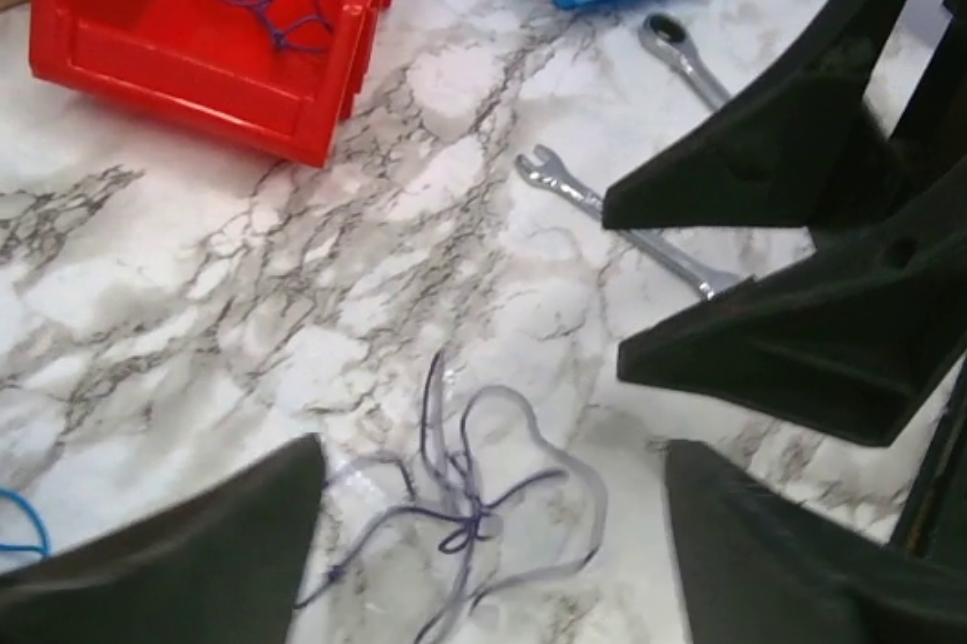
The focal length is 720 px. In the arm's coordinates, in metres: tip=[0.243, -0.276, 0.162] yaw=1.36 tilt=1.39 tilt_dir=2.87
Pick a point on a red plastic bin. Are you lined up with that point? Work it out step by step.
Red plastic bin: pixel (134, 55)
Going straight down, the gripper lands at: (394, 597)
Gap right in the image ≈ -0.130 m
Gap up in the image ≈ 0.194 m
Image right, in the arm's axes = (cos(yaw), sin(yaw)) = (cos(1.36), sin(1.36)) = (0.209, 0.978)
Image up, in the arm's axes = (-sin(yaw), cos(yaw)) = (-0.978, 0.209)
Move = gap right × image right + gap up × image up = -0.130 × (0.209, 0.978) + 0.194 × (-0.978, 0.209) = (-0.217, -0.087) m
New position = tip + move = (0.243, -0.276) + (-0.217, -0.087) = (0.026, -0.363) m
Distance to move = √((-0.217)² + (-0.087)²) = 0.234 m
Lined up (within 0.02 m)? 0.234 ≥ 0.02, so no
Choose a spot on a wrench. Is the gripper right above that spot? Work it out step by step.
Wrench: pixel (548, 174)
Going straight down, the gripper lands at: (394, 597)
Gap right in the image ≈ 0.061 m
Gap up in the image ≈ 0.222 m
Image right, in the arm's axes = (cos(yaw), sin(yaw)) = (cos(1.36), sin(1.36)) = (0.209, 0.978)
Image up, in the arm's axes = (-sin(yaw), cos(yaw)) = (-0.978, 0.209)
Move = gap right × image right + gap up × image up = 0.061 × (0.209, 0.978) + 0.222 × (-0.978, 0.209) = (-0.204, 0.106) m
New position = tip + move = (0.243, -0.276) + (-0.204, 0.106) = (0.039, -0.170) m
Distance to move = √((-0.204)² + 0.106²) = 0.230 m
Lined up (within 0.02 m)? 0.230 ≥ 0.02, so no
